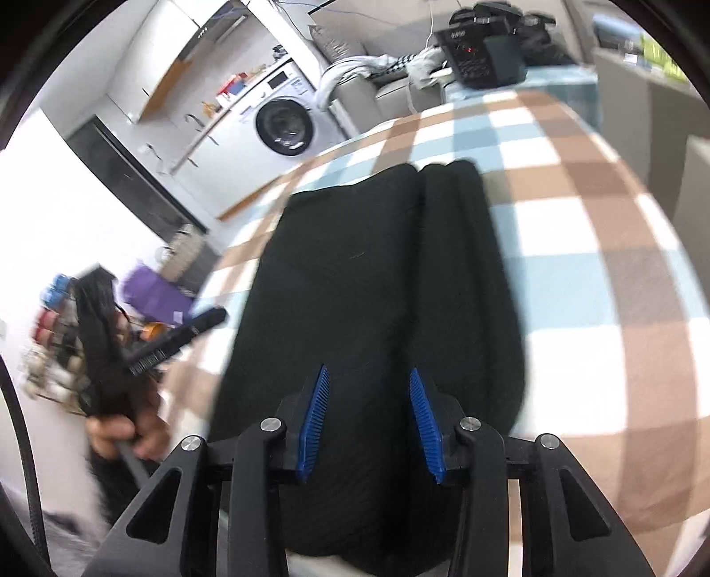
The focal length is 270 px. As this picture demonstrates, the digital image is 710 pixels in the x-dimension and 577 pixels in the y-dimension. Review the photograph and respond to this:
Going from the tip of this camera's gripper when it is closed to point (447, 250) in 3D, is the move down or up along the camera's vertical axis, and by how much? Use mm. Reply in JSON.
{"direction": "up", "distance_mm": 73}

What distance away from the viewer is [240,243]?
0.45 m

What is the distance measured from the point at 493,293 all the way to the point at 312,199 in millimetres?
236

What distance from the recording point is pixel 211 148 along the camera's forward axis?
1.98 m

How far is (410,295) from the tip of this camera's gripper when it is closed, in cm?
6.8

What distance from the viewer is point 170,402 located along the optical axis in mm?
322

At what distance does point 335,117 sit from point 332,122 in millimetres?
89

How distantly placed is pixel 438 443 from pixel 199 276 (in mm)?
1773

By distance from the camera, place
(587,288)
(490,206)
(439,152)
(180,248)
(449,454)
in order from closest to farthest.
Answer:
(449,454)
(587,288)
(490,206)
(439,152)
(180,248)

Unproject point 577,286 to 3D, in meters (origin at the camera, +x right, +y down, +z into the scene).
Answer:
(0.145, -0.012, 0.142)

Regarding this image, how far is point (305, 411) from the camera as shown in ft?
0.28

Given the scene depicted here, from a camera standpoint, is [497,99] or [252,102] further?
[252,102]

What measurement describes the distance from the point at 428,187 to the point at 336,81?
1641 millimetres

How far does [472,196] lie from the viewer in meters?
0.20

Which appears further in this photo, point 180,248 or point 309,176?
point 180,248

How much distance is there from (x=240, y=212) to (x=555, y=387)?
3082mm

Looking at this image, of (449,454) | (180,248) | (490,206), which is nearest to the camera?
(449,454)

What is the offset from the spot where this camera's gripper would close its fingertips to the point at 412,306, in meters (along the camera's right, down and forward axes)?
(0.028, -0.034, 0.040)

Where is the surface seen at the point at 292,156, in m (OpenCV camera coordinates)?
(-0.649, -1.297, 2.065)

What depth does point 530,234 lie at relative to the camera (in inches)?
7.17

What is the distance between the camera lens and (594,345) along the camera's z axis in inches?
4.64

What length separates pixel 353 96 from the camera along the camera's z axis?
52.08 inches

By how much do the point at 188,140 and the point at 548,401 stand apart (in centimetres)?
355.3

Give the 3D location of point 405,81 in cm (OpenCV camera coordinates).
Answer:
(24.3, -134.6, 120.4)

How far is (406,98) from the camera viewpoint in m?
1.25

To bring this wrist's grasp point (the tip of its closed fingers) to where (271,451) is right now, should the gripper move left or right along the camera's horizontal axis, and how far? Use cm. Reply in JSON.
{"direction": "left", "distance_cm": 2.8}

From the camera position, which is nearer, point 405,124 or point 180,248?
point 405,124
